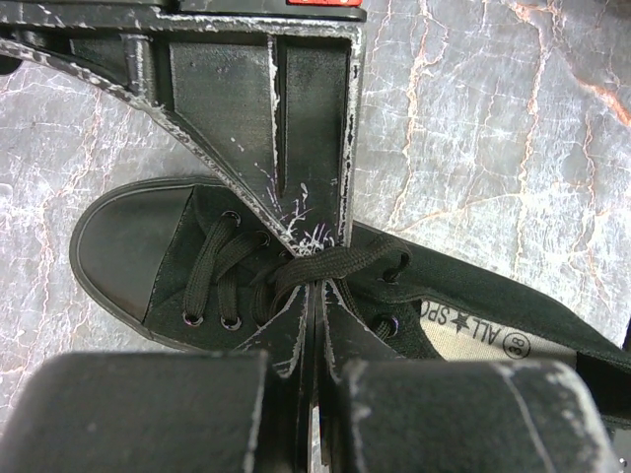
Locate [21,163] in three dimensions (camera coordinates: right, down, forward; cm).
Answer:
(-17.8, -4.4, 22.7)

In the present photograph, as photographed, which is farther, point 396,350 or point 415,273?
point 415,273

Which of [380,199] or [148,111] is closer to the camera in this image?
[148,111]

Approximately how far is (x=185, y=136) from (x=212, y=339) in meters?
0.093

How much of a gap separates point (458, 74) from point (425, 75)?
2.0 cm

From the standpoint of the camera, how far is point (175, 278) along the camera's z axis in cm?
16.6

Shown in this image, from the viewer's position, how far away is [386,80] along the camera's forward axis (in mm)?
231

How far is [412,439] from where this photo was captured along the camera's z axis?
0.097 ft

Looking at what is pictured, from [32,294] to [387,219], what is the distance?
20.3cm

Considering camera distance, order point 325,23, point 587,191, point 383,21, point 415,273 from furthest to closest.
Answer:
1. point 383,21
2. point 587,191
3. point 415,273
4. point 325,23

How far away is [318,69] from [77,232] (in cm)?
13.7

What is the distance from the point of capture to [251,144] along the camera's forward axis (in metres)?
0.114

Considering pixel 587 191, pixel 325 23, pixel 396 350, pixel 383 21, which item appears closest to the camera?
pixel 325 23

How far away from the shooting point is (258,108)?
110 millimetres

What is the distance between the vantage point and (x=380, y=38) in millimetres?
237

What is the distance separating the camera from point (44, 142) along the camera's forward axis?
229 mm

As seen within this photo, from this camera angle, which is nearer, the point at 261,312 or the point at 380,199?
the point at 261,312

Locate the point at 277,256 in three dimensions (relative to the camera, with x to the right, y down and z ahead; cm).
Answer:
(-1.9, 0.8, 17.3)

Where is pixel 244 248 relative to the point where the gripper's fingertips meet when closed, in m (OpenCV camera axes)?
(-0.032, -0.014, 0.018)

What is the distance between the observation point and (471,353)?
187 millimetres

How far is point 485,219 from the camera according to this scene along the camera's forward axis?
0.706ft

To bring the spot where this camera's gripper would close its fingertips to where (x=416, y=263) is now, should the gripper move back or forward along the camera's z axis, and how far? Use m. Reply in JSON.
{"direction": "forward", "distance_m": 0.023}

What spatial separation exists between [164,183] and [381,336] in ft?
0.400

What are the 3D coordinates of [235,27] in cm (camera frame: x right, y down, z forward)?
(-2.1, -5.1, 9.3)

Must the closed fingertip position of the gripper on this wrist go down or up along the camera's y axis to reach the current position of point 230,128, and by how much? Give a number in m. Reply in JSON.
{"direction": "up", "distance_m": 0.050}

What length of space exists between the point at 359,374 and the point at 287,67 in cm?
9.1

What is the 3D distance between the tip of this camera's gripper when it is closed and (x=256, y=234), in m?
0.043
